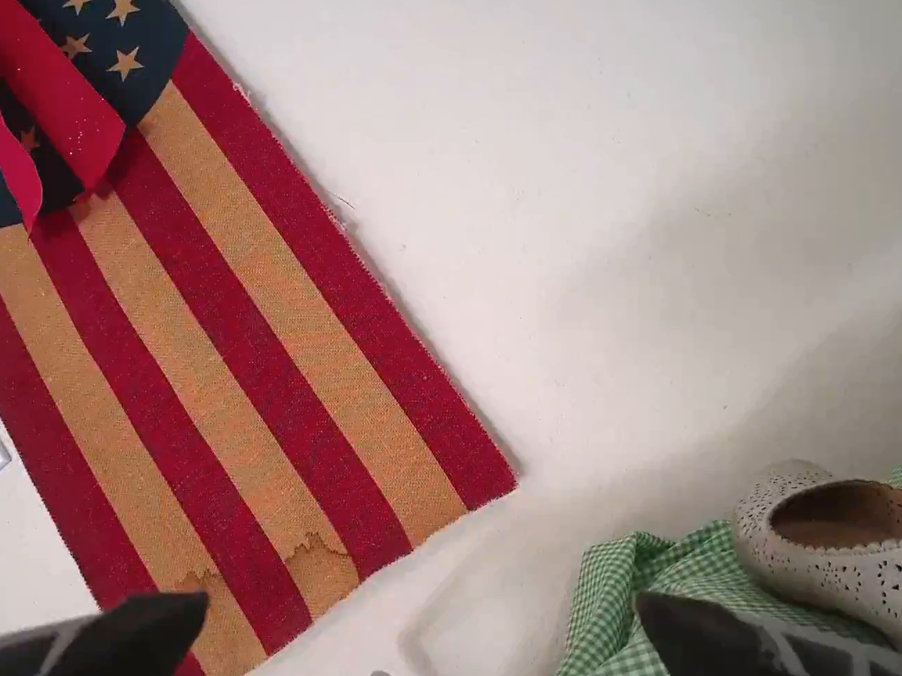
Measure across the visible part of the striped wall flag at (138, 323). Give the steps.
Real size ≈ 33.6 cm
Opposite edges: (3, 421), (316, 197)
Size in pixels = √((316 − 3)² + (421 − 197)²) = 385 px
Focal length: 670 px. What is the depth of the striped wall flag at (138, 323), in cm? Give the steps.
Depth = focal length × real size / size in pixels = 670 × 33.6 / 385 = 58.5 cm
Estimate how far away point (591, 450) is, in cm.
51.7
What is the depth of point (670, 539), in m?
0.490
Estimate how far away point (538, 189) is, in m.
0.541
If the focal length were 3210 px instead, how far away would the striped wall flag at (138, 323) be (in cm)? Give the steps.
Depth = focal length × real size / size in pixels = 3210 × 33.6 / 385 = 280.1 cm
